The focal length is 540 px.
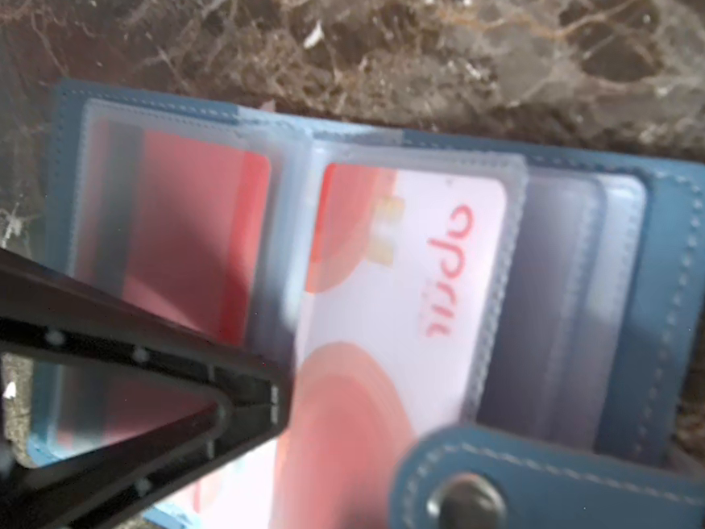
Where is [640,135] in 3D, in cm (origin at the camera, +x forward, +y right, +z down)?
(9.4, 5.0, -2.1)

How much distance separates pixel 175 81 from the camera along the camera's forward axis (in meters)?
0.159

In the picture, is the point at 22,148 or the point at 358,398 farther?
the point at 22,148

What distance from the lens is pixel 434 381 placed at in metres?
0.097

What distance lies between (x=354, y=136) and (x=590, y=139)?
0.166ft

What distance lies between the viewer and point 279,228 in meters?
0.124

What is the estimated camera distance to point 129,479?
0.101m

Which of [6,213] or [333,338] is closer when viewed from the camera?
[333,338]

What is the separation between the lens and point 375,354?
0.106 m

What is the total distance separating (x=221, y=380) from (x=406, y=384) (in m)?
0.038

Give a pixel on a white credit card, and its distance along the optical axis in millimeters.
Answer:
[397,356], 103 millimeters

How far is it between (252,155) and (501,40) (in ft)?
0.203

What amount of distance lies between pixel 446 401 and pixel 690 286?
0.043 metres

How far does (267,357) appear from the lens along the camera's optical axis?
0.119 meters

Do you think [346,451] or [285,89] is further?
[285,89]

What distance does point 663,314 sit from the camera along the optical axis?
0.089 meters

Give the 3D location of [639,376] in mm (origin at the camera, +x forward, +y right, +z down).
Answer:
(91, 49, 18)

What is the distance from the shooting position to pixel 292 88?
13.6 centimetres
